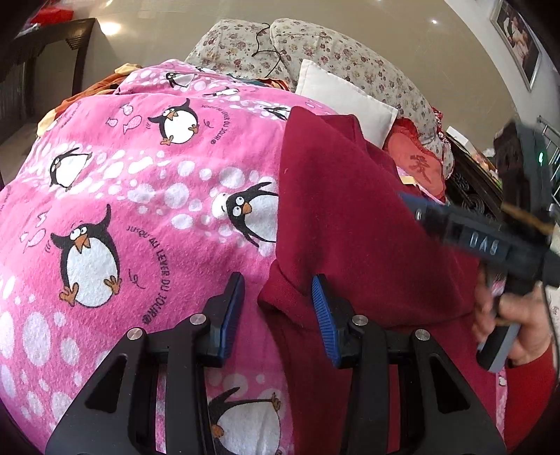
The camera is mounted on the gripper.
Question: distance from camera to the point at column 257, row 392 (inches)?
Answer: 3.4 inches

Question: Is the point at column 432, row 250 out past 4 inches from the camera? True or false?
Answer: true

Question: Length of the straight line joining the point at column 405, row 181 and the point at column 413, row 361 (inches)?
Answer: 10.4 inches

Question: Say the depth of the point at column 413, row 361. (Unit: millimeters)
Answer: 55 millimeters

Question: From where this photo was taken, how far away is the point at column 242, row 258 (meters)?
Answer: 0.128 meters

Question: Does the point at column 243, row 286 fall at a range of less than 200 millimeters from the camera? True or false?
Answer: true

